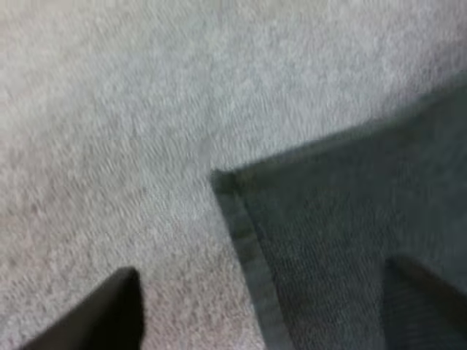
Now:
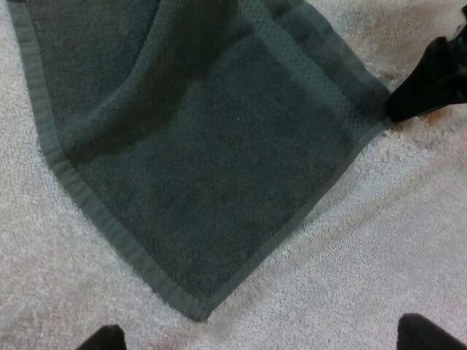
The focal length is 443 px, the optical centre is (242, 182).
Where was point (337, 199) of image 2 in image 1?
out of view
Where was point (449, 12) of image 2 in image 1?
out of view
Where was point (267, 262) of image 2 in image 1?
out of view
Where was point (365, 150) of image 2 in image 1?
out of view
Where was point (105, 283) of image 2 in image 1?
out of view
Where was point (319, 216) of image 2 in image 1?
out of view
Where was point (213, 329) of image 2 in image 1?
out of view
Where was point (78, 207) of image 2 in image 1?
out of view
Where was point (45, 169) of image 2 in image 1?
out of view
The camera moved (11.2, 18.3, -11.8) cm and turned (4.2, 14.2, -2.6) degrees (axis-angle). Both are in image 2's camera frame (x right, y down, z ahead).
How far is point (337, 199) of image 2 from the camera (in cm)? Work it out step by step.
Match in image 1: out of view, so can't triangulate
Depth by eye: about 36.8 cm
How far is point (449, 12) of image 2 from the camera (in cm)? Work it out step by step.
Match in image 1: out of view, so can't triangulate
Depth by eye: about 46.3 cm
